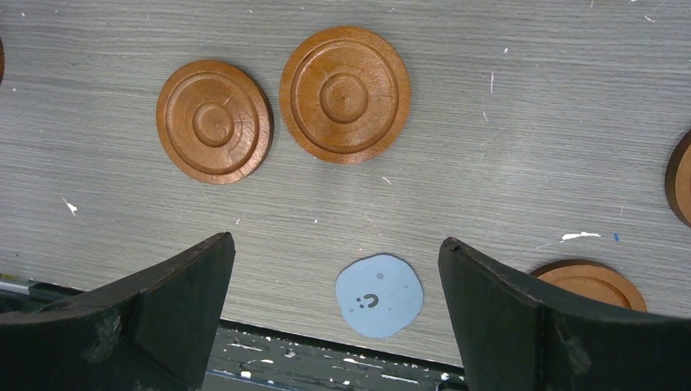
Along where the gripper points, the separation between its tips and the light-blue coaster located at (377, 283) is 7.3 centimetres.
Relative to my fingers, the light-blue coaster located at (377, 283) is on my right.
